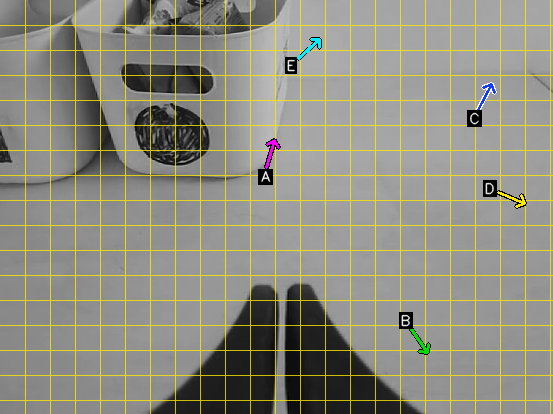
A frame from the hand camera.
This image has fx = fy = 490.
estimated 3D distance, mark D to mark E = 0.335m
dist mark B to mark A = 0.270m
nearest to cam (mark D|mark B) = Mark B
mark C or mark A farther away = Mark C
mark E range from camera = 0.633m
